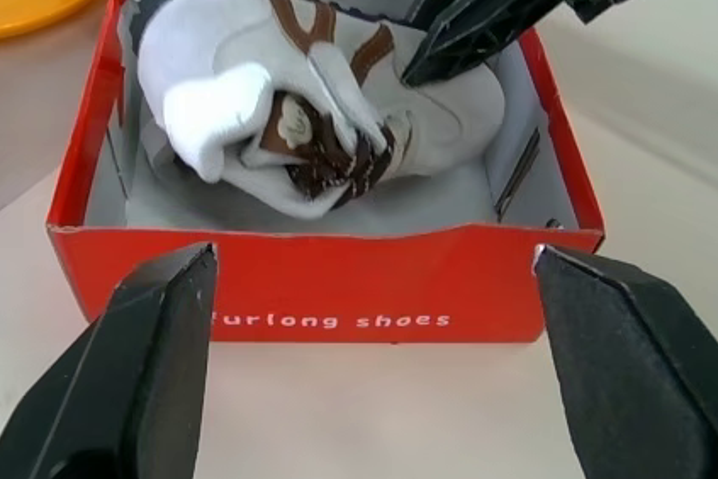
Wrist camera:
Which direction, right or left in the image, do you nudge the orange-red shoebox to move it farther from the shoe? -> Right.
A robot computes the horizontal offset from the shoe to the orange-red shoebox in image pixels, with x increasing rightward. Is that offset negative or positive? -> Positive.
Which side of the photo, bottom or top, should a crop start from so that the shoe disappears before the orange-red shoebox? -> Top.
